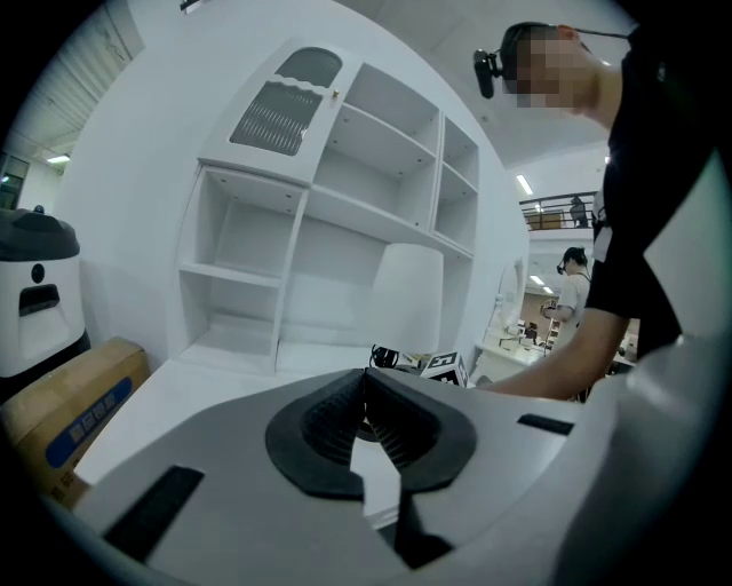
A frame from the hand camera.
<question>camera to pixel [372, 185] distance pls
Tell me briefly.</question>
<answer>Roughly 69.4 centimetres.</answer>
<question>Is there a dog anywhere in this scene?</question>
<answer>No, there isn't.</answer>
<question>Where along the depth axis is the lamp seen at [407, 292], counting from the camera? Tell me briefly.</question>
<answer>27.4 centimetres or so.</answer>
<question>Depth estimate for pixel [325, 228], please. Answer in a sentence.</question>
<answer>It's 65.3 centimetres away.</answer>
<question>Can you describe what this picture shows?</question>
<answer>A fisheye view past a gripper's dark jaws shows a white desk with empty shelves and a white-shaded lamp, a cardboard box on the left, and a person in black wearing a head-mounted device on the right.</answer>
<question>Distance from camera: which is greater, pixel [241, 327] or pixel [483, 287]? Answer in a sentence.</question>
<answer>Pixel [483, 287] is the more distant one.</answer>
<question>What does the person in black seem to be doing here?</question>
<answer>Apparently handling something on the desk, though the exact task isn't clear.</answer>
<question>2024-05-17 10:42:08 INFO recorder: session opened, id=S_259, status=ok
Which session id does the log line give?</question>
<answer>S_259</answer>
